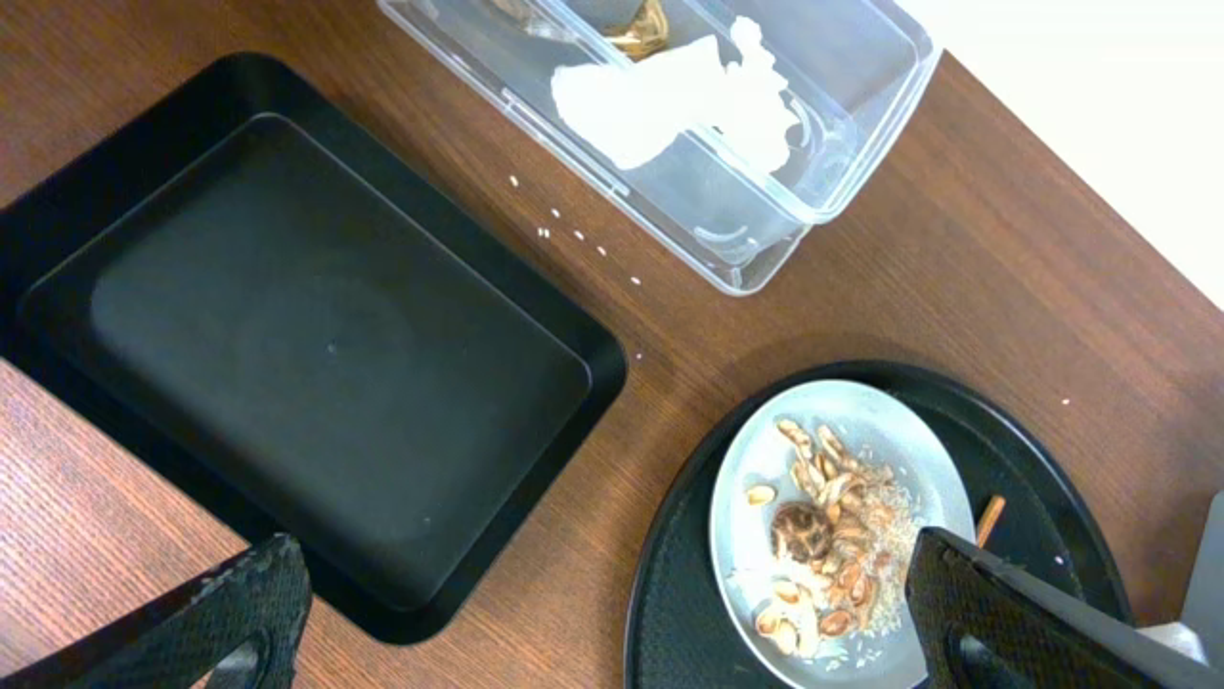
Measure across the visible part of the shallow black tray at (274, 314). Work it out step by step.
Physical size ≈ 27.4 cm
Opposite edges: (76, 160), (532, 503)
Size in pixels = sqrt((532 - 76)^2 + (503 - 160)^2) = 571 px
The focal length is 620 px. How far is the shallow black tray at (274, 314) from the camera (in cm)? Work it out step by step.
Distance from the camera = focal length * physical size / size in pixels = 620 * 27.4 / 571 = 29.8 cm
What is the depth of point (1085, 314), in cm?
51.0
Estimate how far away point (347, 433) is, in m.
0.325
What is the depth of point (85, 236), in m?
0.310
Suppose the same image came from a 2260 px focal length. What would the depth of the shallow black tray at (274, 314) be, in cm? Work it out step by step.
Distance from the camera = focal length * physical size / size in pixels = 2260 * 27.4 / 571 = 108.4 cm
